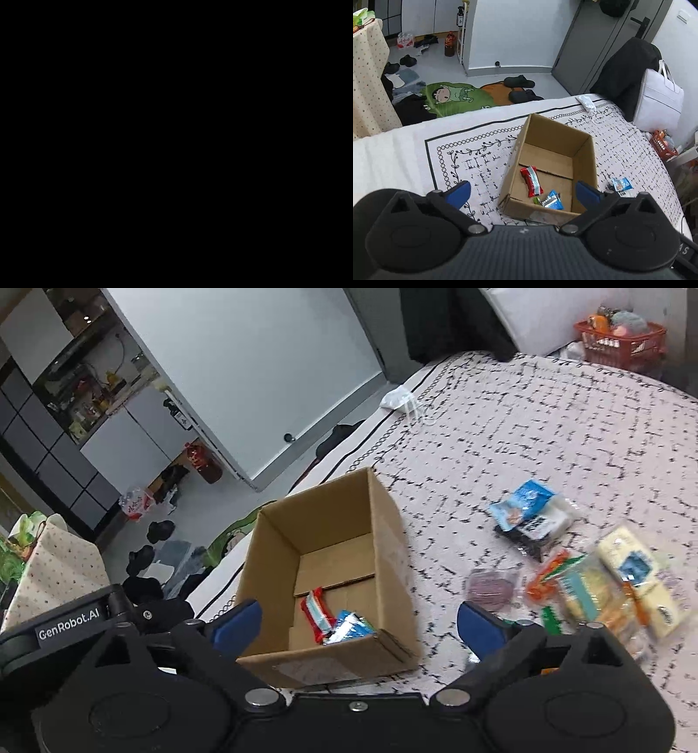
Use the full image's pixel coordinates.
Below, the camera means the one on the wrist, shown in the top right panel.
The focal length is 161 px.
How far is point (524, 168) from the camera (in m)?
0.348
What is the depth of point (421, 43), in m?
1.418
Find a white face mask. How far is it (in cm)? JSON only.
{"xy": [586, 102], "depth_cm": 53.5}
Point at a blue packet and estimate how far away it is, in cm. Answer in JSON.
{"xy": [620, 184], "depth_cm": 35.2}
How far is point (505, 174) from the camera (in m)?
0.309
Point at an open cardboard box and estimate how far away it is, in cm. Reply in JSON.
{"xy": [583, 154], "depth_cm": 35.2}
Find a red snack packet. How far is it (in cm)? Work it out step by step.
Location: (531, 181)
Edge pixels: (527, 167), (536, 196)
Apparent size = √((536 - 527)² + (196 - 167)²) = 30 px
Physical size ≈ 6.5 cm
Distance from the camera = focal length × physical size / apparent size = 161 × 6.5 / 30 = 34.9 cm
